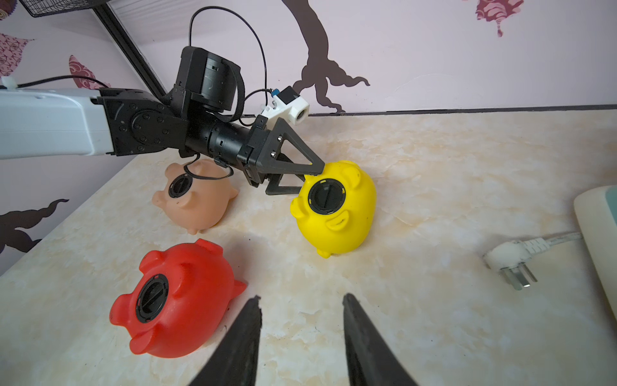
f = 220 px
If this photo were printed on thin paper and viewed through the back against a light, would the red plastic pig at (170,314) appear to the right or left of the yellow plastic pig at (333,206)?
right

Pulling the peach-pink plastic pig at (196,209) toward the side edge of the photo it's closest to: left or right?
left

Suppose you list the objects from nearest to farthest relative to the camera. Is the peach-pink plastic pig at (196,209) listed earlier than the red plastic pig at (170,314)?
no

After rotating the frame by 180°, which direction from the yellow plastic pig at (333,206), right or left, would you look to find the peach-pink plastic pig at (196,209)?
right

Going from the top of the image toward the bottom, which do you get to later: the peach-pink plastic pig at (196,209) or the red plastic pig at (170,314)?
the red plastic pig

